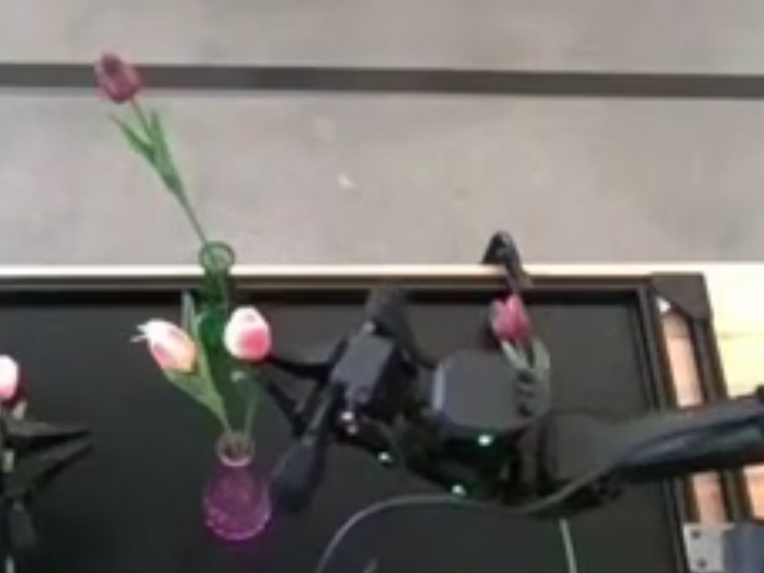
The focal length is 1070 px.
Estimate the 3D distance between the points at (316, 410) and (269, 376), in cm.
4.4
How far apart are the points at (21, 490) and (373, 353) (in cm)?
36.6
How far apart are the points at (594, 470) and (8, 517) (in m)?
0.48
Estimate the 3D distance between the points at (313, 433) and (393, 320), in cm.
10.6
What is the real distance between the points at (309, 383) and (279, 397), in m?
0.04
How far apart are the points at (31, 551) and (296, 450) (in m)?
0.28
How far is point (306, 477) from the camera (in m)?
0.76
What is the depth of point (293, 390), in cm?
79.5
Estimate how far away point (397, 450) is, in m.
0.78
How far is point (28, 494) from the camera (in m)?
0.94
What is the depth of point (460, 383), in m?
0.70
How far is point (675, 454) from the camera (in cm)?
72.0
